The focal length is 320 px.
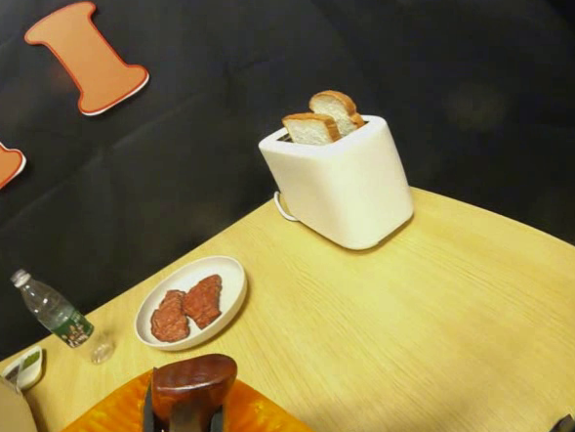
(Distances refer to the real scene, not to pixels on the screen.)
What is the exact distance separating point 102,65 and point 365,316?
658 millimetres

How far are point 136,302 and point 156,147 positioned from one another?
0.368m

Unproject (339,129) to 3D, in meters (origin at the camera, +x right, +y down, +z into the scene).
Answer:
(0.069, -0.117, 0.370)

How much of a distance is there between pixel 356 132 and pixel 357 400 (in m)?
0.305

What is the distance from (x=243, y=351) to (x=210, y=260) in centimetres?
22.6

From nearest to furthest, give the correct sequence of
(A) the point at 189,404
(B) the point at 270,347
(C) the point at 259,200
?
1. (A) the point at 189,404
2. (B) the point at 270,347
3. (C) the point at 259,200

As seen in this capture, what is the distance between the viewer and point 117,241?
606 mm

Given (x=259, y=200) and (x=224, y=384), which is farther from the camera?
(x=259, y=200)

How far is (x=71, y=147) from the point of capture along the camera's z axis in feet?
1.650

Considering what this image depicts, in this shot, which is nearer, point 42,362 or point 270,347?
point 270,347

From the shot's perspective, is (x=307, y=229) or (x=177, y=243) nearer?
(x=307, y=229)

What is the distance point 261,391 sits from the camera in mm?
281

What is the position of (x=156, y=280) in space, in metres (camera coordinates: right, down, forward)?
(-0.270, 0.155, 0.606)

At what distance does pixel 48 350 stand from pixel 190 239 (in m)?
0.459

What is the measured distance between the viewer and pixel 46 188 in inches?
19.55

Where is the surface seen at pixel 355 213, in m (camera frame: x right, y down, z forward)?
(0.085, -0.004, 0.381)

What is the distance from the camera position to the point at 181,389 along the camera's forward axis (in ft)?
0.272

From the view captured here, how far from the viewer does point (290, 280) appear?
434 mm

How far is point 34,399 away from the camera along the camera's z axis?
13.37 inches

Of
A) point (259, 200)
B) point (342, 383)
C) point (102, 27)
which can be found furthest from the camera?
point (259, 200)

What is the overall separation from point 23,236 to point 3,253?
0.079 m

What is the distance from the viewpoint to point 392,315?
311 millimetres

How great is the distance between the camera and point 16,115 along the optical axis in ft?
1.377
